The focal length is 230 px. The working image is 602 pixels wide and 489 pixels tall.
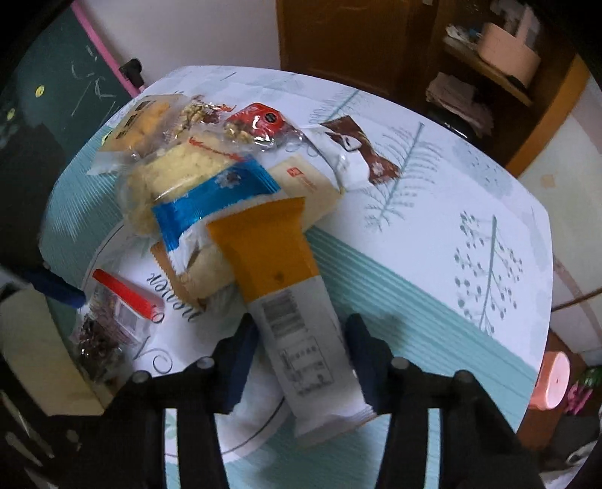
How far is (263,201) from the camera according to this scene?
0.119 meters

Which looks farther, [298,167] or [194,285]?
[298,167]

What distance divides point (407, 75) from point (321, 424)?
1336 millimetres

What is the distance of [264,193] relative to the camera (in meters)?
0.123

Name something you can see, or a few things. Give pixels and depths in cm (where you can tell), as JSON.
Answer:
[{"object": "yellow cake", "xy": [177, 169], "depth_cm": 13.2}, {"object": "red packet", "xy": [260, 120], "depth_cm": 14.0}, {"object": "pink stool", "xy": [549, 380]}, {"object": "brown-and-white packet", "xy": [353, 151], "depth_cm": 14.8}, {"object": "blue packet", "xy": [215, 199], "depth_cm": 11.4}, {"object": "long orange-and-white packet", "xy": [297, 339], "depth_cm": 10.2}]

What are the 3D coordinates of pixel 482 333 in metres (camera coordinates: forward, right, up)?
(0.116, 0.125, -0.052)

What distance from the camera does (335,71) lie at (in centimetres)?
99.5

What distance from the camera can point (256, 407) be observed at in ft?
0.352

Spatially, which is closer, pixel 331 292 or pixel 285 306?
pixel 285 306

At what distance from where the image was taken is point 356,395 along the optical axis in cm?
9.9

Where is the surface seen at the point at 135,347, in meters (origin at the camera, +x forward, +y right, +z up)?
(0.117, -0.112, -0.060)

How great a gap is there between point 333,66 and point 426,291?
1.401 meters

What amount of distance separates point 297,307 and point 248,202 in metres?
0.059

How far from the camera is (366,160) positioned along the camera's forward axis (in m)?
0.147

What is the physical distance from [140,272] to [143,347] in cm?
5.3

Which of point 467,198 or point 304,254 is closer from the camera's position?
point 304,254

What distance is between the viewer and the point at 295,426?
0.338 ft

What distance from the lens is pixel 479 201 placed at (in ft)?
0.505
